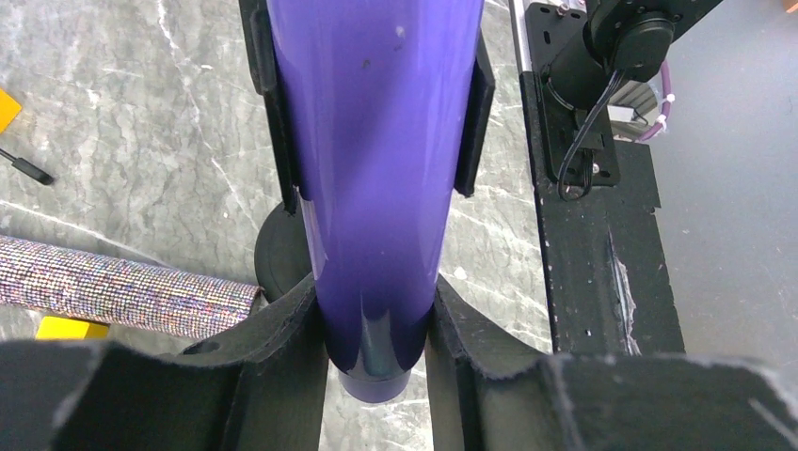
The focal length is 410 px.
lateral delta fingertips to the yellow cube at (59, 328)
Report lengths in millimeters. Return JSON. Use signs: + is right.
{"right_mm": -190}

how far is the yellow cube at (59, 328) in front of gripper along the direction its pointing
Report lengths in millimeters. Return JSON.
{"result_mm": 19}

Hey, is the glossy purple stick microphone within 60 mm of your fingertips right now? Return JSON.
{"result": false}

